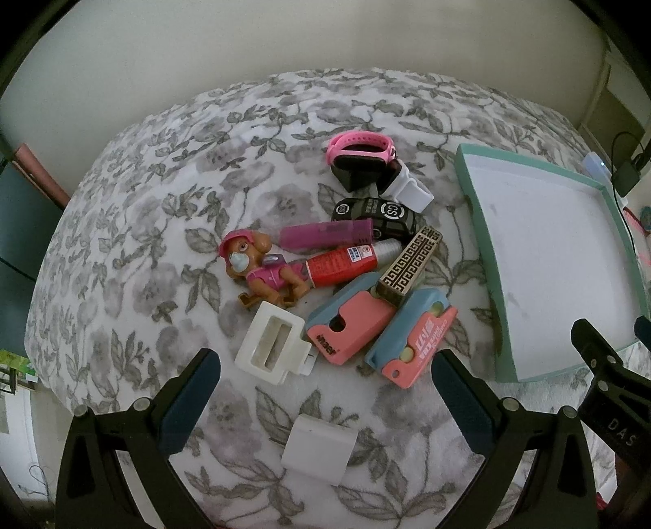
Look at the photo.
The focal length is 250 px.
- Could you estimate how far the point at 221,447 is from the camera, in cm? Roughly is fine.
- 16 cm
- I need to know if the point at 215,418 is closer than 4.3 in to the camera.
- no
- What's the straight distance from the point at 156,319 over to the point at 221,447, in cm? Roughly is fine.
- 14 cm
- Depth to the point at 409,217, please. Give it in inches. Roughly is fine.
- 7 in
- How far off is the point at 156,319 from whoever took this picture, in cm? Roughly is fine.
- 21 cm
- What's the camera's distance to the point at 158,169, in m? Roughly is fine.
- 0.31 m
